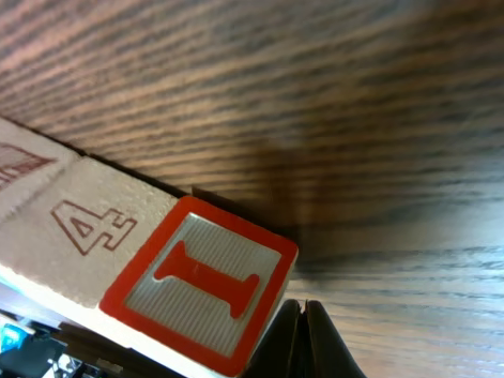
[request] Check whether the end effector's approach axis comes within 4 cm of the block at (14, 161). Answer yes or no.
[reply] No
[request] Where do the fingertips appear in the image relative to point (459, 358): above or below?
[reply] Above
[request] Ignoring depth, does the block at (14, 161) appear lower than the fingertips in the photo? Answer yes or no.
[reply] No
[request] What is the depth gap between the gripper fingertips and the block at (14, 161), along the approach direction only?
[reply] Approximately 0.7 cm
